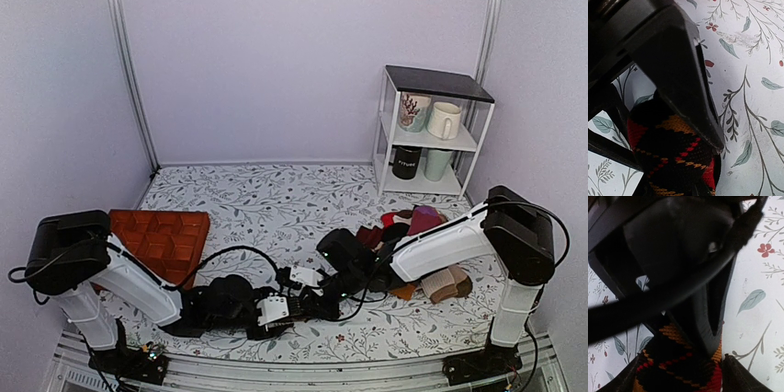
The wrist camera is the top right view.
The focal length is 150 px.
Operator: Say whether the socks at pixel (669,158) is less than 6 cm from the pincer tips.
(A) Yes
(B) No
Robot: A
